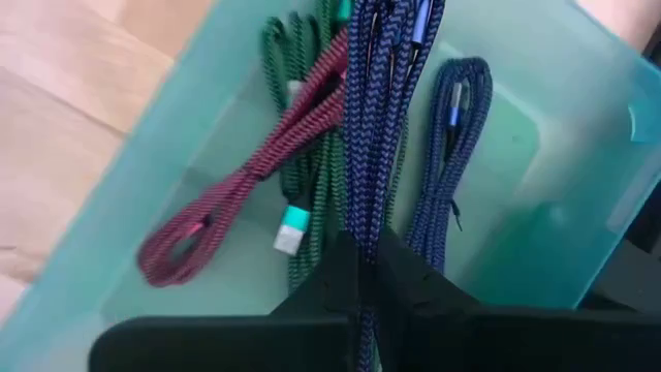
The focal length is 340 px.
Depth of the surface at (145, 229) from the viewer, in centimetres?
Roughly 18.3 centimetres.
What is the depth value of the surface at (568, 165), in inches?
It's roughly 8.3 inches from the lens.
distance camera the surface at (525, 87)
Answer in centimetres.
Maybe 20.4 centimetres.
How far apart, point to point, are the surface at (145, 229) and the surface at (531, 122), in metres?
It comes to 0.236 metres.
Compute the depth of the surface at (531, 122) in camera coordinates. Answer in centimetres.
It's 20.6 centimetres away.
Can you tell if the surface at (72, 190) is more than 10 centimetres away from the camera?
Yes.
